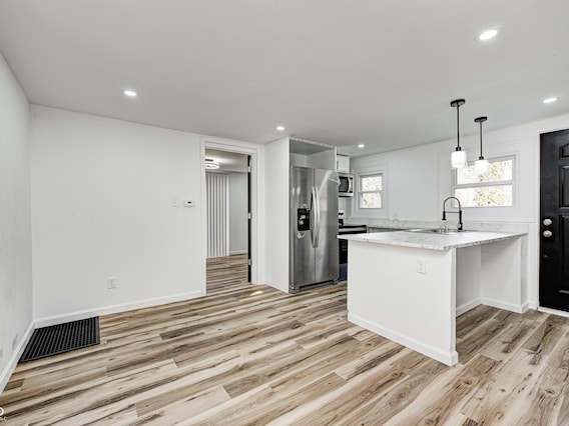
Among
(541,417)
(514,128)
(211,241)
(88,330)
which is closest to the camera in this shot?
(541,417)

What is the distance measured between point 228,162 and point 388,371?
214 inches

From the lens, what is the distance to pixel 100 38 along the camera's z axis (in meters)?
1.87

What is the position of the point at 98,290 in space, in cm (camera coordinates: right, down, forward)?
(-215, 90, 340)

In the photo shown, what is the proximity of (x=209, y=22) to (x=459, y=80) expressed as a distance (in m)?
2.03

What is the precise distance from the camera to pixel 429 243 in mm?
2365

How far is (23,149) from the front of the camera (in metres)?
2.75

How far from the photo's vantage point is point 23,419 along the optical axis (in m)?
1.76

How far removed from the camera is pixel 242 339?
2739mm

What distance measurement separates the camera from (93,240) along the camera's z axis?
11.0 ft

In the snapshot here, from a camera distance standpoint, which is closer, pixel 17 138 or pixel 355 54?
pixel 355 54

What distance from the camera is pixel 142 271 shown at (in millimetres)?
3674

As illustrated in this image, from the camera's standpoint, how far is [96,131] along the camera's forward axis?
11.1 feet

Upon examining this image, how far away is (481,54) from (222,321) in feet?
11.0

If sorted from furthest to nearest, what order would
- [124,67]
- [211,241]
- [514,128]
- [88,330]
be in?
1. [211,241]
2. [514,128]
3. [88,330]
4. [124,67]

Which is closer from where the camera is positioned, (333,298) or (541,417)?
(541,417)

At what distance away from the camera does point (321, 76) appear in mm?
2331

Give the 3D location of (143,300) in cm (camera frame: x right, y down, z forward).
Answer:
(-177, 111, 368)

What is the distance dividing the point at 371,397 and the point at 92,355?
232 centimetres

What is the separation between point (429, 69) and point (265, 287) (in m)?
3.62

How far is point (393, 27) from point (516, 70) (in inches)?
49.9

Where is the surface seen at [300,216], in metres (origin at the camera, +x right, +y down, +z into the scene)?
(0.24, 0.05, 4.31)

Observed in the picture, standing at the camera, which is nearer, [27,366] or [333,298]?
[27,366]
